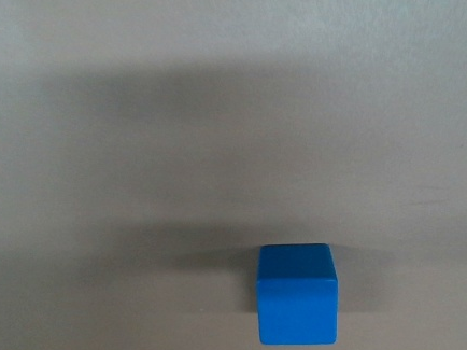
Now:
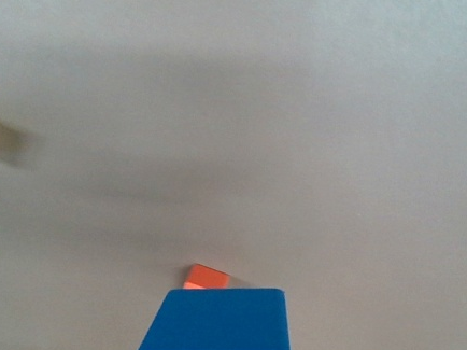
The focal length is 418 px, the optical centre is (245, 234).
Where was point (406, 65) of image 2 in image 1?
[192, 74]
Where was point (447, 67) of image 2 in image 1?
[259, 67]
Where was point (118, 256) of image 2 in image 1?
out of view
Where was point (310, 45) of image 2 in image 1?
[33, 67]
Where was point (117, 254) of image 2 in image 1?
out of view
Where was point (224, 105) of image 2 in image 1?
out of view
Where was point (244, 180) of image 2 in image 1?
[15, 282]
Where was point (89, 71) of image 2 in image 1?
out of view
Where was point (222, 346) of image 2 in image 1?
moved
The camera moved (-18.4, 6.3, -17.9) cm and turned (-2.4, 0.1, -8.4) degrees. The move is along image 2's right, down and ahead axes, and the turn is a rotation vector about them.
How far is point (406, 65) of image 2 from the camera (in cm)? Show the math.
Match in image 1: (192, 74)
Lens distortion: small
With the camera's turn undone = (192, 74) rotated by (2.4, -0.1, 8.4) degrees = (216, 47)
Parallax in x = 216 − 406 = -190 px
Pixels from centre = 216 − 245 = -29 px
Depth = (focal length × move right − pixels from centre × move ahead) / parallax = (418 × (-18.4) − (-29) × (-17.9)) / (-190) = (-7691.2 − 519.1) / (-190) = -8210.3 / (-190) = 43.2 cm
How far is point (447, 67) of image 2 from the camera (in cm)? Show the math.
Match in image 1: (259, 67)
Lens distortion: small
With the camera's turn undone = (259, 67) rotated by (2.4, -0.1, 8.4) degrees = (284, 50)
Parallax in x = 284 − 447 = -163 px
Pixels from centre = 284 − 245 = 39 px
Depth = (focal length × move right − pixels from centre × move ahead) / parallax = (418 × (-18.4) − 39 × (-17.9)) / (-163) = (-7691.2 − (-698.1)) / (-163) = -6993.1 / (-163) = 42.9 cm
